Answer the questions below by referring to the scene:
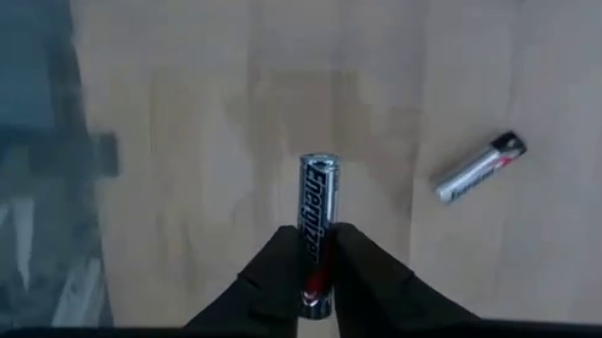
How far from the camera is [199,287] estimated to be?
249 mm

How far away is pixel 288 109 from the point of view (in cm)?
22.2

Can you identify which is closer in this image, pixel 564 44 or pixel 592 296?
pixel 564 44

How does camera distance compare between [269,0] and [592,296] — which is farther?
[592,296]

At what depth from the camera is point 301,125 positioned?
8.79 inches

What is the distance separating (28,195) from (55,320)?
0.091 meters

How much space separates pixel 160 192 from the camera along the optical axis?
23.7 cm

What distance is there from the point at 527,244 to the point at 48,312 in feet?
1.012

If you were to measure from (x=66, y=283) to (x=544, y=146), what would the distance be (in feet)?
0.989

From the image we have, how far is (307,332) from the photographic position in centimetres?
25.2

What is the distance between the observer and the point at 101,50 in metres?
0.221

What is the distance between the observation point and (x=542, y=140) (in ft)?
0.714

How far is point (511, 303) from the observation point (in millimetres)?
238

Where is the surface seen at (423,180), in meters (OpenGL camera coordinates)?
(0.067, -0.006, -0.226)

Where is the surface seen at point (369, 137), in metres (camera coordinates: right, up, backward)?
(0.037, 0.017, -0.222)

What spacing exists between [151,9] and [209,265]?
0.154 meters

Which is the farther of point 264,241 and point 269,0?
point 264,241

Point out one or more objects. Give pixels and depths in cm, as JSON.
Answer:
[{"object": "silver battery", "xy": [316, 212], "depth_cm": 9.6}]
